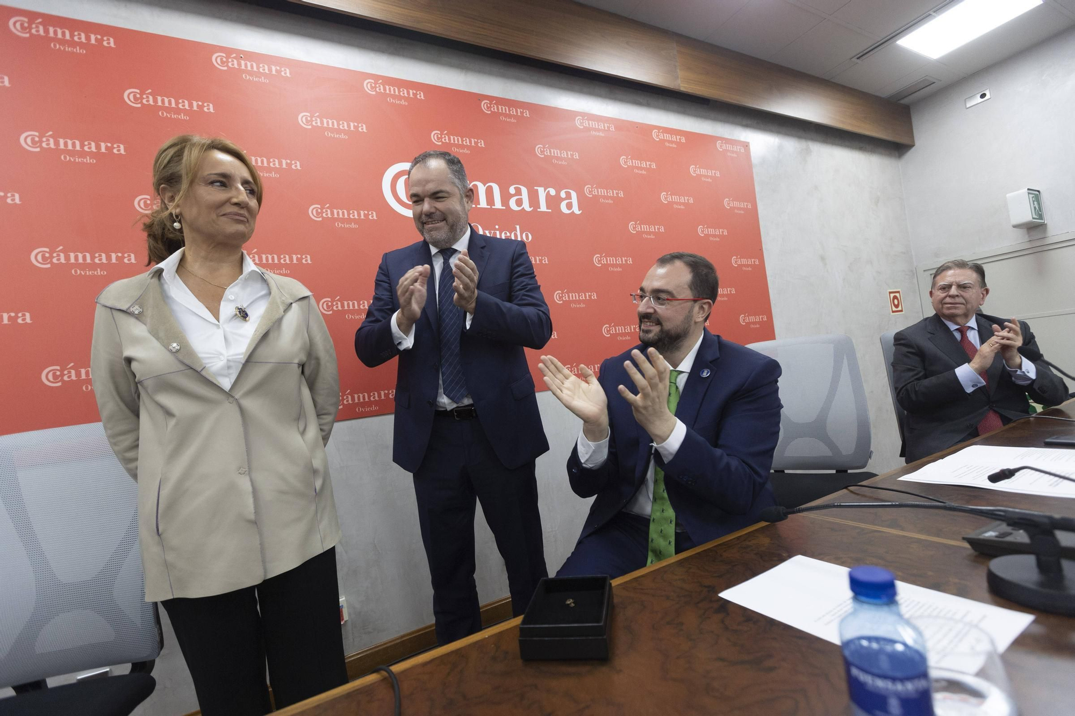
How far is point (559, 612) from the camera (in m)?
0.718
